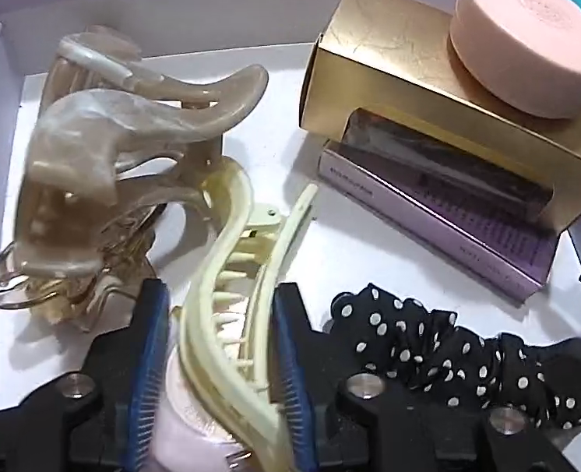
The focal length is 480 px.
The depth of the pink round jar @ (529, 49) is 10.2 cm.
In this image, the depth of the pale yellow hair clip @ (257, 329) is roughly 11.3 cm.
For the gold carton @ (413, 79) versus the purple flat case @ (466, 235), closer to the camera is the gold carton.
